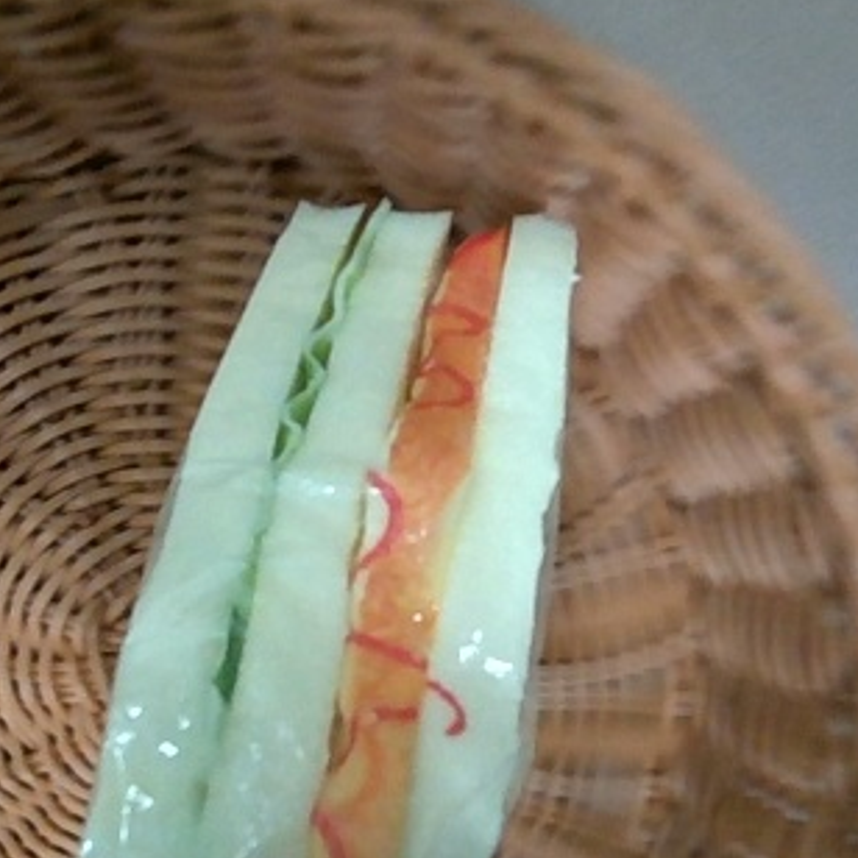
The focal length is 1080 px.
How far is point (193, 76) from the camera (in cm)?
19.2
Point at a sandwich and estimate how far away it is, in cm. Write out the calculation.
Pixel: (313, 759)
Endpoints: (133, 612), (524, 690)
Size in the image = sqrt((524 - 133)^2 + (690 - 612)^2) = 399 px
Physical size ≈ 4.6 cm
Depth = focal length * physical size / size in the image = 1080 * 4.6 / 399 = 12.5 cm
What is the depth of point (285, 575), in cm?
12.7
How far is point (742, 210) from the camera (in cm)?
17.0
